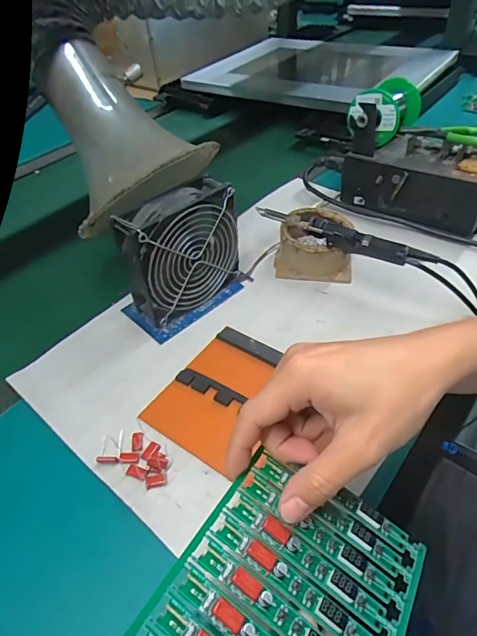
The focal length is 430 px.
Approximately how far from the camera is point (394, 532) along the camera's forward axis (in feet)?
0.908

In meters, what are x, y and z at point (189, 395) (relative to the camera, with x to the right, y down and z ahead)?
(-0.045, 0.071, 0.395)

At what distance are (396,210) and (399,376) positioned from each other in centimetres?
37.7

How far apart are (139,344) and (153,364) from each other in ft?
0.106

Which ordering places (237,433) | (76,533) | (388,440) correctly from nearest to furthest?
(388,440) → (237,433) → (76,533)

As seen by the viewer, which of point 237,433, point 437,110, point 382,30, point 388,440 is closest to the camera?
point 388,440

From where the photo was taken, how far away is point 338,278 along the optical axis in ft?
1.622

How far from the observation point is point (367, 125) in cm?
53.7

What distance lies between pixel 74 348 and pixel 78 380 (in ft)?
0.140

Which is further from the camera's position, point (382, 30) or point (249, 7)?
point (382, 30)

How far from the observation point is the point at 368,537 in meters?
0.267

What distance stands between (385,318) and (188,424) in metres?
0.228

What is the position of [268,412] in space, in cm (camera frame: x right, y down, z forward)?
(1.8, 5.6, 25.6)

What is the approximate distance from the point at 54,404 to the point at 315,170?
48.0cm

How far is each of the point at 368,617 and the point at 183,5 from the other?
554mm

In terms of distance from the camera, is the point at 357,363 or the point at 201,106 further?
the point at 201,106

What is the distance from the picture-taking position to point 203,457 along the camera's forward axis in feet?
1.160

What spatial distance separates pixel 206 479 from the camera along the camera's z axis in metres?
0.342

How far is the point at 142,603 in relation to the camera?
0.933 ft

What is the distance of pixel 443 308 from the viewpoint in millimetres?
452

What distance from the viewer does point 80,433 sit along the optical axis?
14.67 inches

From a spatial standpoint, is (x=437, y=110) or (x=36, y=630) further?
(x=437, y=110)

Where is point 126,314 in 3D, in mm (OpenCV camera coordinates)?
(-123, -4, 476)
